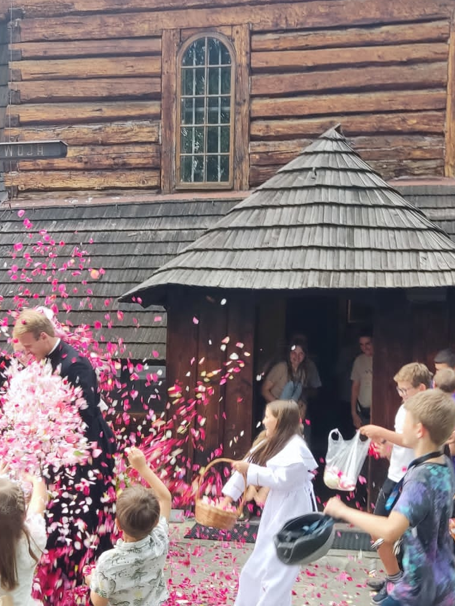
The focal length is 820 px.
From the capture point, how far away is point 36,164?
413 inches

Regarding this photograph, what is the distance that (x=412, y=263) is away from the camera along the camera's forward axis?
7.30 m

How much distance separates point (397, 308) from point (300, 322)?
4.83 metres

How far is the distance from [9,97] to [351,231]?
5.19m

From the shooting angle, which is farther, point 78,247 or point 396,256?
point 78,247

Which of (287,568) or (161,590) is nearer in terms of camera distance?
(161,590)

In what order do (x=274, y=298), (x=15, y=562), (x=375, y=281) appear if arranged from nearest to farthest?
1. (x=15, y=562)
2. (x=375, y=281)
3. (x=274, y=298)

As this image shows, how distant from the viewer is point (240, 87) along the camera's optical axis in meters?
9.99

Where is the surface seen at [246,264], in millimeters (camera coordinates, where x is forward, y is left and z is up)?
(7501, -176, 344)

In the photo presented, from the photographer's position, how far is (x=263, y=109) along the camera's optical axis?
9959 millimetres

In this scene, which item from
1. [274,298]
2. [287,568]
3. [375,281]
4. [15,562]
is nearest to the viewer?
[15,562]

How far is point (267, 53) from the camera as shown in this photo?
9937mm

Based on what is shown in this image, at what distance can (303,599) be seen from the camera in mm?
5903

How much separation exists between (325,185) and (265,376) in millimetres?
2110

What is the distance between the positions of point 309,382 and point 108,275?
8.51 feet

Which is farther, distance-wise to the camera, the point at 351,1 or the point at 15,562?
the point at 351,1

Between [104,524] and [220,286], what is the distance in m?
2.57

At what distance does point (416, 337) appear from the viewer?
767cm

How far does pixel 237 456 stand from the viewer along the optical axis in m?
7.71

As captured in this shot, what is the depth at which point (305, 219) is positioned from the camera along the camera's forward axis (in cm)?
781

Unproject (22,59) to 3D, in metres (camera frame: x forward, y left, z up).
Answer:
(10.49, 2.60, 3.07)

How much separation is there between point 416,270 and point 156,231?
3.58 m

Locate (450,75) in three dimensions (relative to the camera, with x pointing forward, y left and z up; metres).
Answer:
(9.53, -2.53, 2.58)
